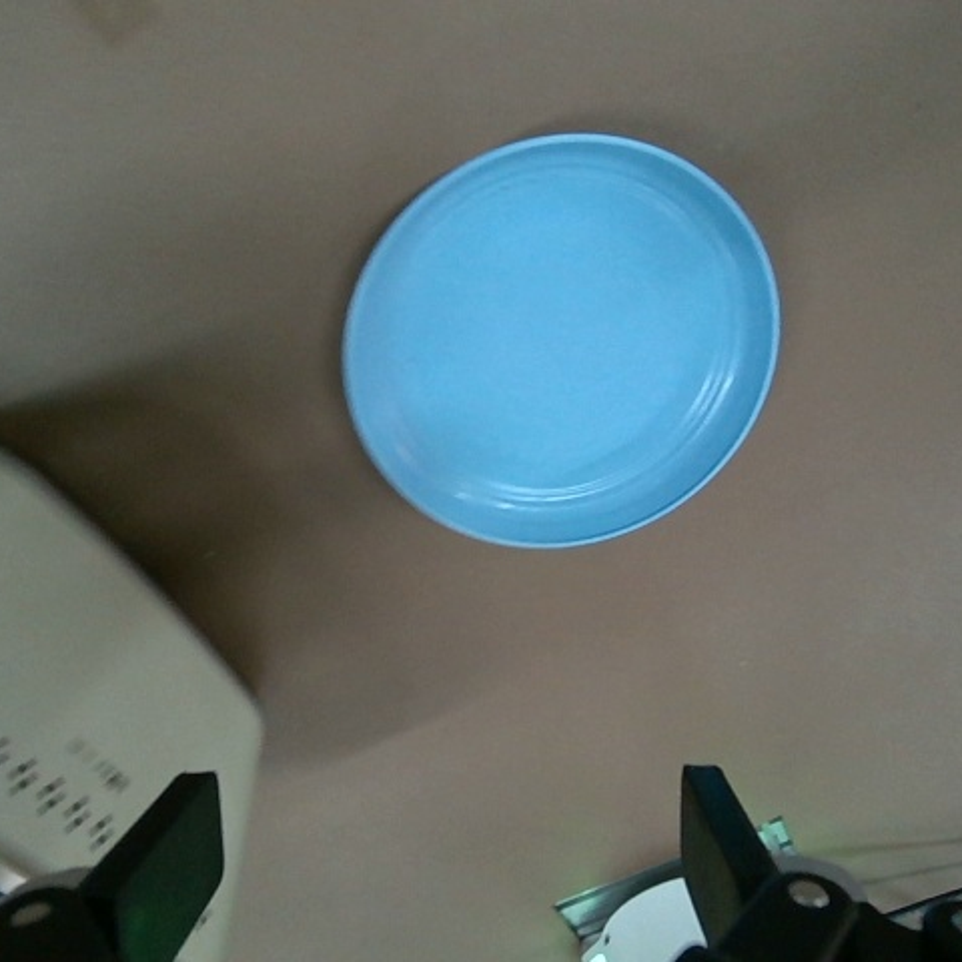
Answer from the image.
finger-to-blue plate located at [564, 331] gap:
24.4 centimetres.
